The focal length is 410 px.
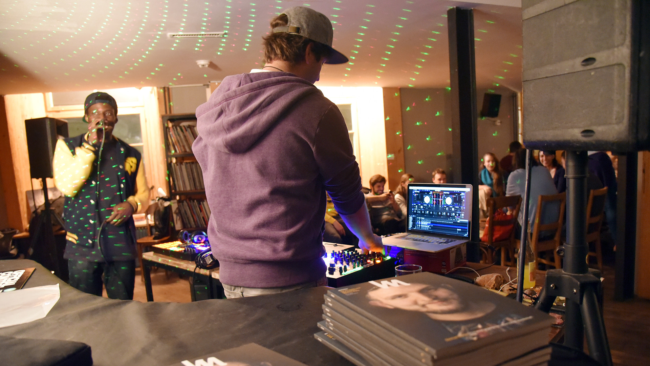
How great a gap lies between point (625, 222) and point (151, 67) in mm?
4650

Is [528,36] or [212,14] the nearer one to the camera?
[528,36]

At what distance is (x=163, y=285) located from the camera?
4527 mm

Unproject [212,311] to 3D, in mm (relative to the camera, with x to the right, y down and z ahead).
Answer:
(-228, 261, 838)

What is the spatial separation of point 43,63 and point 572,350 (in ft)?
15.4

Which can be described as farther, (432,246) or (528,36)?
(432,246)

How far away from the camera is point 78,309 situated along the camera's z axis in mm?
899

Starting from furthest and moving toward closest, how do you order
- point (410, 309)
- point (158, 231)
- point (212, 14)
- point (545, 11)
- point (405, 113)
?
point (405, 113) > point (158, 231) > point (212, 14) > point (545, 11) > point (410, 309)

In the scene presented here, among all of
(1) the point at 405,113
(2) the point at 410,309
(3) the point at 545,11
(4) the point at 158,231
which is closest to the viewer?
(2) the point at 410,309

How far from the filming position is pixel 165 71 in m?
4.62

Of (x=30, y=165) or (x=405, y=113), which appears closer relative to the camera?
(x=30, y=165)

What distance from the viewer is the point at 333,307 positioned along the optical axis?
62 cm

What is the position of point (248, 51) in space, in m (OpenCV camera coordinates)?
(-0.74, -1.27, 3.98)

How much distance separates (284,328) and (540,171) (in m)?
3.79

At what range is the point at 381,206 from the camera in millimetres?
4625

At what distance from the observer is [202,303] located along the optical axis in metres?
0.89

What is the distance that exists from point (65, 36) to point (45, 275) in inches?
102

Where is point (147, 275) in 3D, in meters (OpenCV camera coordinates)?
(-1.10, 0.57, 2.54)

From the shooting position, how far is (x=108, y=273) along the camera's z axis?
81.7 inches

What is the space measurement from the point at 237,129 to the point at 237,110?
0.05m

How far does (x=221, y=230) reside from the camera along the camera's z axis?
44.5 inches

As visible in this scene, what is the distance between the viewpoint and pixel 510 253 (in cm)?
385

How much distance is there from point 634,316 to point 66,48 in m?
4.99
